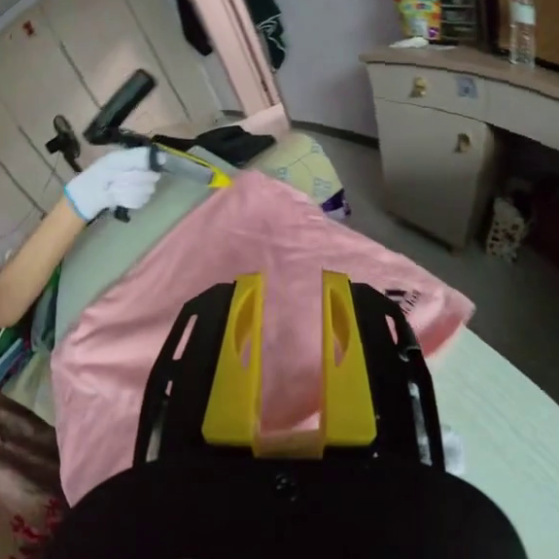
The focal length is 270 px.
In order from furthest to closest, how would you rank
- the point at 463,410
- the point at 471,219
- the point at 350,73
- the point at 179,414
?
the point at 350,73 → the point at 471,219 → the point at 463,410 → the point at 179,414

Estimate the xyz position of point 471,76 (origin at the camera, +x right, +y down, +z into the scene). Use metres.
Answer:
(0.434, -0.469, 0.429)

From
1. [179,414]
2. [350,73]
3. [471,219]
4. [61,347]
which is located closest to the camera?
[179,414]

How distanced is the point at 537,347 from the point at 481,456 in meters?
0.86

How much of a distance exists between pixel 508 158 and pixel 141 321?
45.95 inches

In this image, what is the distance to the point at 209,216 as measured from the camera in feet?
1.20

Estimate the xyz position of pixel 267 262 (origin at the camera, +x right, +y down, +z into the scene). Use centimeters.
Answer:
(-1.2, -1.7, 28.2)

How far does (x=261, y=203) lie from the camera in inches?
13.13

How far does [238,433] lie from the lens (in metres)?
0.06

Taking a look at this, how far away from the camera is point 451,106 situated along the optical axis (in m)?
0.53

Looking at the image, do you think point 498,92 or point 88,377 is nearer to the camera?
point 88,377

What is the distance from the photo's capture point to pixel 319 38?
3.638 ft

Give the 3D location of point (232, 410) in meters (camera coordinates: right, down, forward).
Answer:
(-0.012, 0.033, 0.064)

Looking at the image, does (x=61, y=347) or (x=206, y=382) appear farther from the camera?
(x=61, y=347)

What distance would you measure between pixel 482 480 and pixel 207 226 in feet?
1.26

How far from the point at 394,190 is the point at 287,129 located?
4.398 feet

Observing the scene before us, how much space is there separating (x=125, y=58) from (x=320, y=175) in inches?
100.06

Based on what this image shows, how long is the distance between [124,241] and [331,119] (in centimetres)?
158.5

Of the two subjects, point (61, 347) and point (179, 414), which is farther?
point (61, 347)

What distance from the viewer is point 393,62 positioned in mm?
567

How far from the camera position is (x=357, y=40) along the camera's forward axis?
96.7 cm

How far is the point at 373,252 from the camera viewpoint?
24.7cm

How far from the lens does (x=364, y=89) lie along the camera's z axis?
118.6cm
